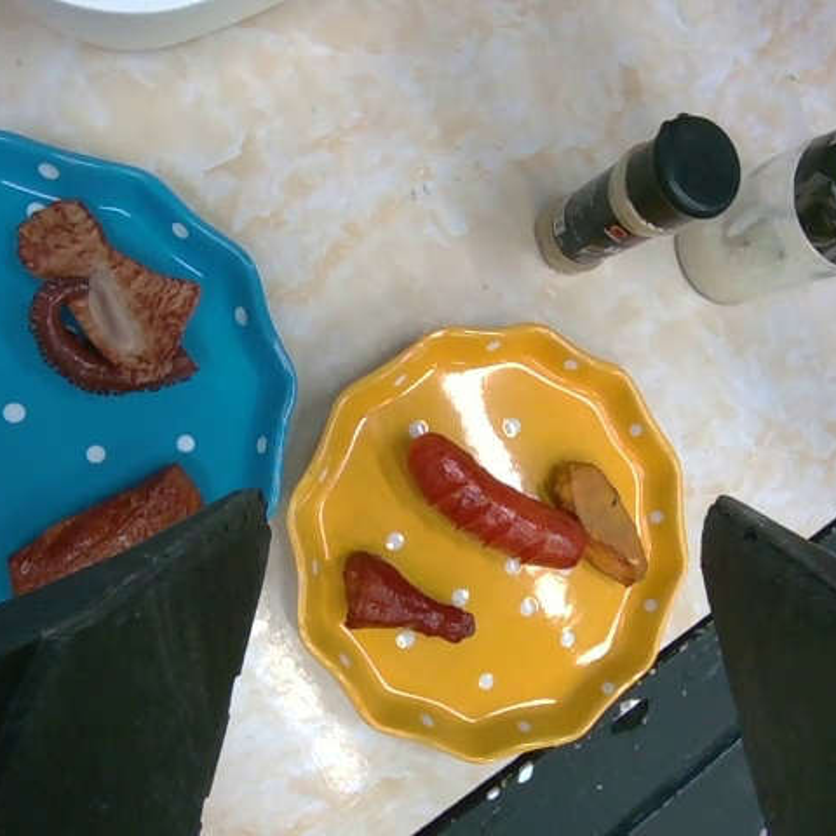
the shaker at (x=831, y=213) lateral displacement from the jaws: Right 15.0 centimeters.
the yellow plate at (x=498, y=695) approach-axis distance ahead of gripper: 4.6 centimeters.
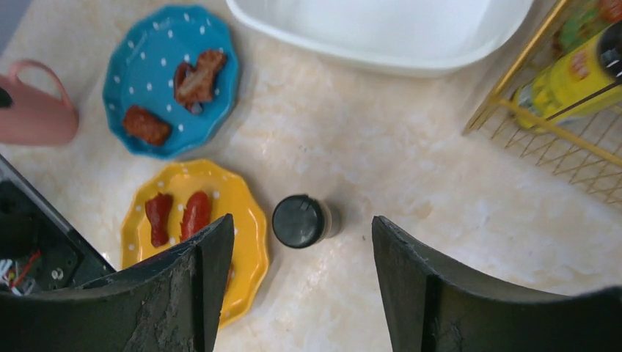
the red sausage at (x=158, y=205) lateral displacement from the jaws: Left 17.3 centimeters.
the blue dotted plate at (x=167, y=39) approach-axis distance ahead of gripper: 32.2 centimeters.
